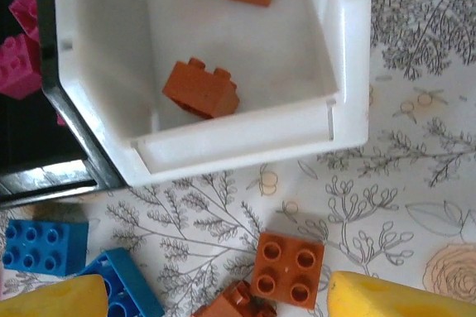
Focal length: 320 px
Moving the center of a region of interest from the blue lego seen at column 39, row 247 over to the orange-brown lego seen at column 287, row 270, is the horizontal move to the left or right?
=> right
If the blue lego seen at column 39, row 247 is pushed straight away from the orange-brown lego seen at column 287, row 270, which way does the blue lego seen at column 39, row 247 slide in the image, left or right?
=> left
